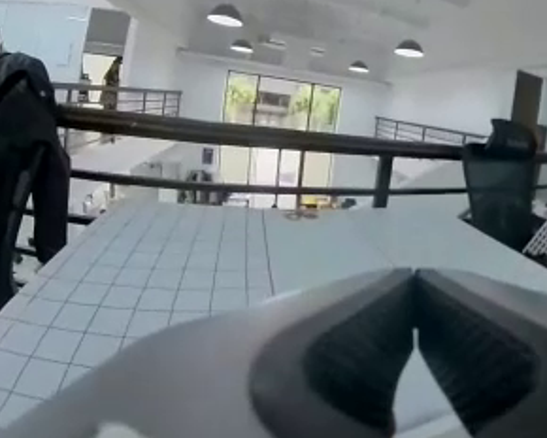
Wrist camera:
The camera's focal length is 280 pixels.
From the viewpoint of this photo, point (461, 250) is 28.2 inches away.
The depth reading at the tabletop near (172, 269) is 26.5 inches.
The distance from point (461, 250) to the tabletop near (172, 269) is 28.8 inches.
